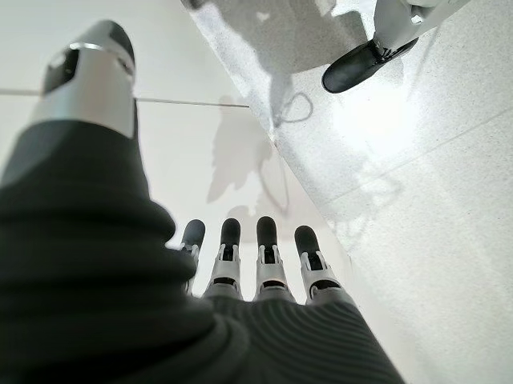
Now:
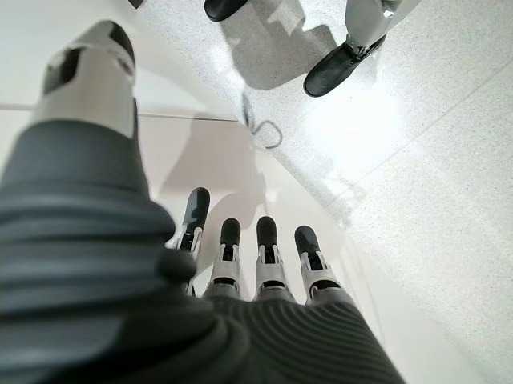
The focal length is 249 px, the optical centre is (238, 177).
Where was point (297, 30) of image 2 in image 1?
[326, 17]
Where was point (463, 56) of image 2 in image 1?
[497, 74]
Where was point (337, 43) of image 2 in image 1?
[367, 36]
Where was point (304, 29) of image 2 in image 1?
[333, 14]
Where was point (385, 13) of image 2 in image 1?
[414, 18]
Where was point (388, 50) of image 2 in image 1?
[418, 54]
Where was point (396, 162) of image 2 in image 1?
[401, 173]
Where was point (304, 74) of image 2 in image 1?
[325, 65]
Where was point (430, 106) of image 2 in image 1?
[449, 122]
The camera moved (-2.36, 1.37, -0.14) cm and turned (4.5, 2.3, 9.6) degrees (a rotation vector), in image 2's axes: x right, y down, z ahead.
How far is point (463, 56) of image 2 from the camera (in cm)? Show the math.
Match in image 1: (497, 74)
Lens distortion: too large to triangulate
Depth ≈ 51.8 cm
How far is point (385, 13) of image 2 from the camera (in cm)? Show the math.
Match in image 1: (414, 18)
Lens distortion: too large to triangulate
Depth ≈ 33.3 cm
